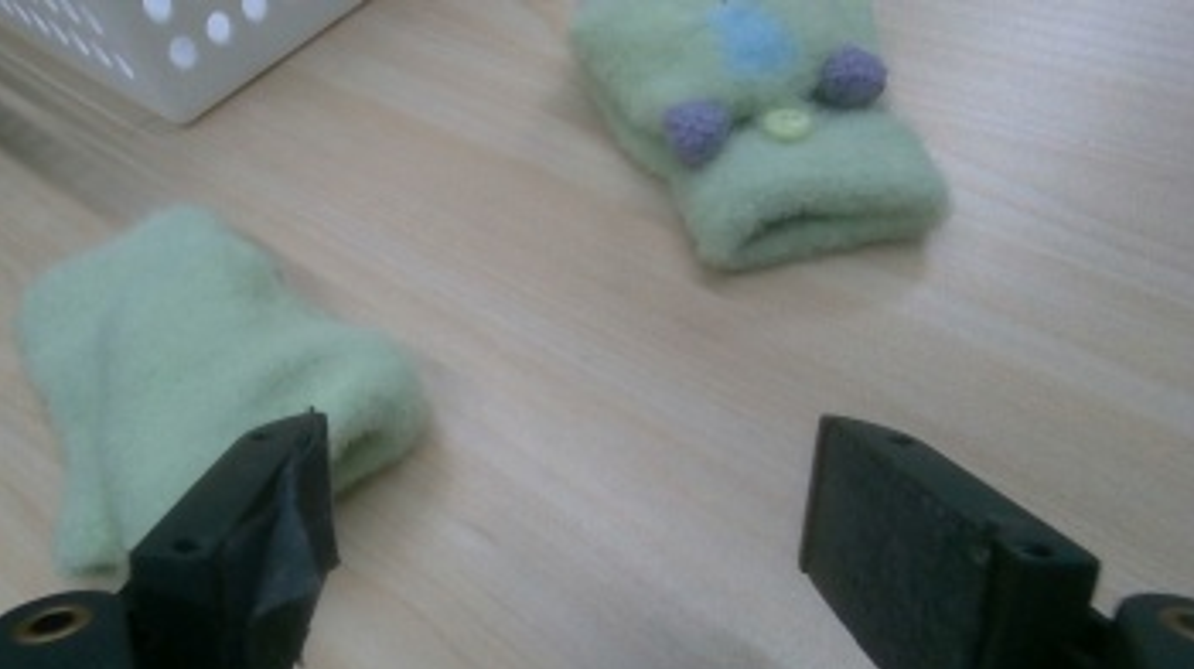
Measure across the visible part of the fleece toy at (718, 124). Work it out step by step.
Actual size ≈ 6.5 cm
Opposite edges: (621, 144), (882, 93)
Size in pixels = √((882 − 621)² + (144 − 93)²) = 266 px
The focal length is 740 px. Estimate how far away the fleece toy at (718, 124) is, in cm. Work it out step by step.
Depth = focal length × actual size / size in pixels = 740 × 6.5 / 266 = 18.1 cm
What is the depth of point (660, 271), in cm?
18.2
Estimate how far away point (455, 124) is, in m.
0.228
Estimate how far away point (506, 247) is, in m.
0.196
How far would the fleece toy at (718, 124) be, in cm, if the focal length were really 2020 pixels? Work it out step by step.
Depth = focal length × actual size / size in pixels = 2020 × 6.5 / 266 = 49.4 cm
